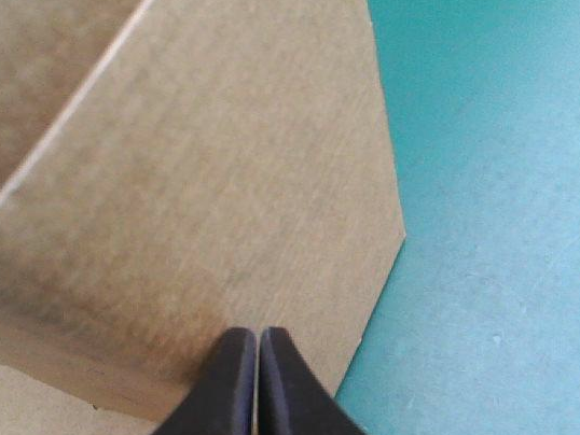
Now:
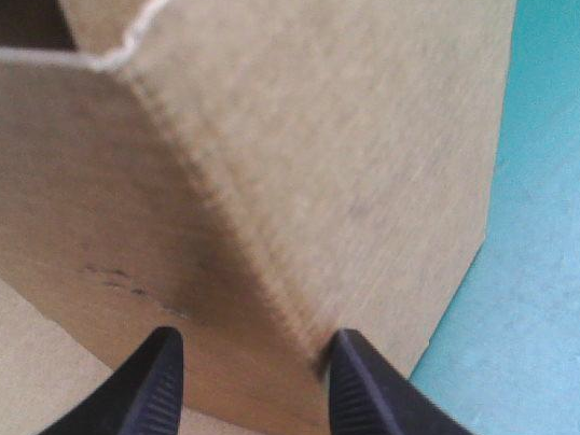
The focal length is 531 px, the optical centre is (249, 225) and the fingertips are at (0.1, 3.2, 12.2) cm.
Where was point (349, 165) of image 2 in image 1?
[214, 253]
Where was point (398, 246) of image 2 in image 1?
[296, 283]
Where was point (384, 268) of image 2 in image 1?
[285, 305]
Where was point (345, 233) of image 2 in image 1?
[228, 299]
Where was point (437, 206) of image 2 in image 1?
[333, 236]
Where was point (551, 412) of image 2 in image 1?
[473, 391]
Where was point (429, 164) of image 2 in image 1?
[314, 211]
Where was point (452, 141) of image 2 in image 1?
[335, 184]
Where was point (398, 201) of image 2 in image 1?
[284, 252]
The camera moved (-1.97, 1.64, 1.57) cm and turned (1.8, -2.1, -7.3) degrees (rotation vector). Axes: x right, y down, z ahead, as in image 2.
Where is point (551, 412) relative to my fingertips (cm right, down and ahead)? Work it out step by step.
Match in image 1: (473, 391)
Lens distortion: small
With the camera's turn undone = (473, 391) rotated by (-1.8, 2.1, 7.3) degrees = (474, 441)
Disparity in x = 474 - 551 = -77 px
Pixels from centre = 474 - 249 = 225 px
Depth = (focal length * move right - pixels from centre * move ahead) / disparity = (531 * (-1.97) - 225 * 1.57) / (-77) = (-1046.07 - 353.25) / (-77) = -1399.32 / (-77) = 18.2 cm
Right of the camera ≈ 10.2 cm
Down from the camera ≈ 6.3 cm
From the fingertips = (right, down, depth) - fingertips = (10.2, 6.3, 18.2) - (0.1, 3.2, 12.2) = (10.1, 3.1, 6.0) cm
If I closed now, would that point be between the fingertips? no
